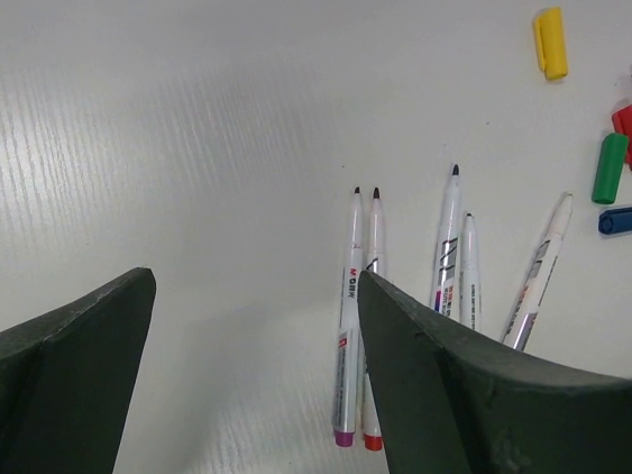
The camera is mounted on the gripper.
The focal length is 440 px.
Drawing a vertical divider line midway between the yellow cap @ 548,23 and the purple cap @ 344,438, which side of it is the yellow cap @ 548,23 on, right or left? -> right
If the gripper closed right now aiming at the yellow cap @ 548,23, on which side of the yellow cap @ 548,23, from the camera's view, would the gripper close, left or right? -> left
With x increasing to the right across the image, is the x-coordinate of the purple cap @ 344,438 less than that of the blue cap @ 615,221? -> yes
